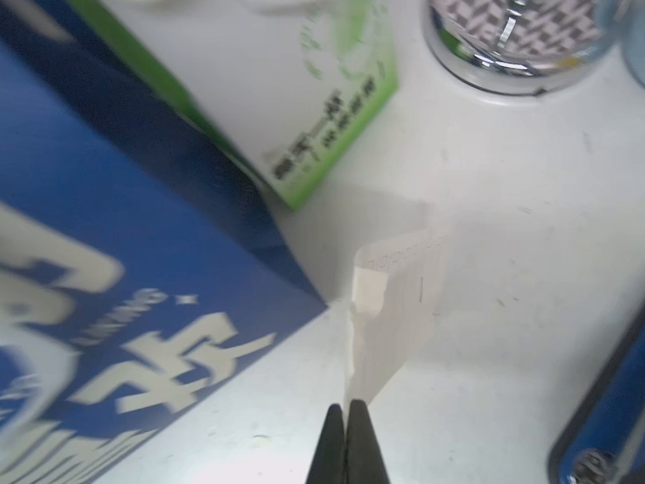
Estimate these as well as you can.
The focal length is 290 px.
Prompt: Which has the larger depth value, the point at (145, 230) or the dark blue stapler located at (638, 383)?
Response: dark blue stapler located at (638, 383)

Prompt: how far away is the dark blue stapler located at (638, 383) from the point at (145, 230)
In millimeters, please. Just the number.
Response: 256

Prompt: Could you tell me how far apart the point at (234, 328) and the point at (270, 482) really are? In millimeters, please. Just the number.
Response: 113

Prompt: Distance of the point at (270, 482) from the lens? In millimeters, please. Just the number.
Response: 183

